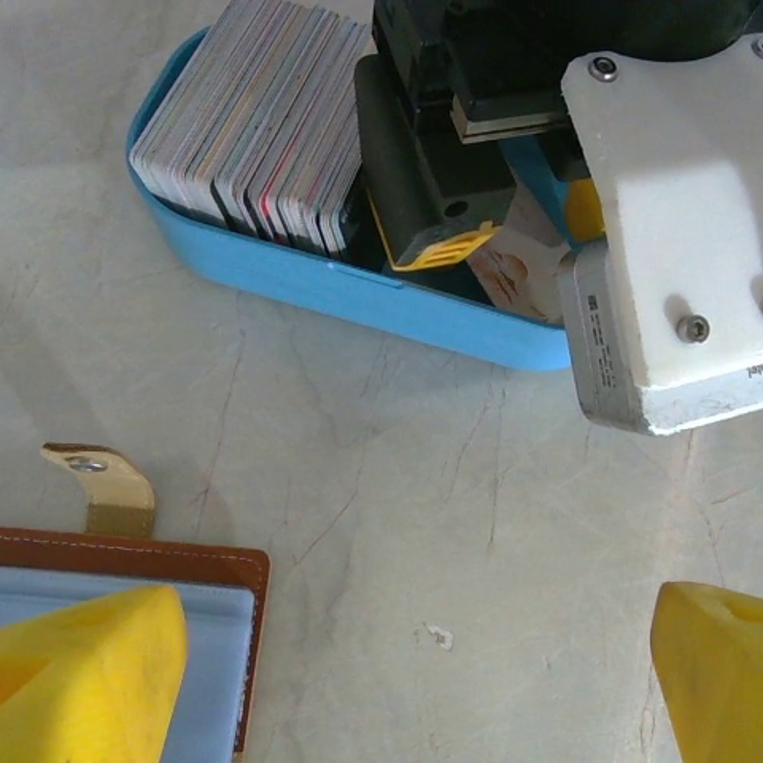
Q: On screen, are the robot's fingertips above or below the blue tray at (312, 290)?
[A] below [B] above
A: [A] below
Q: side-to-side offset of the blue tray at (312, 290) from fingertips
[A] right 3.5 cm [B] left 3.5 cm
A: [B] left 3.5 cm
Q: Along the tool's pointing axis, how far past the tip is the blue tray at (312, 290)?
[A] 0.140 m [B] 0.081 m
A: [A] 0.140 m
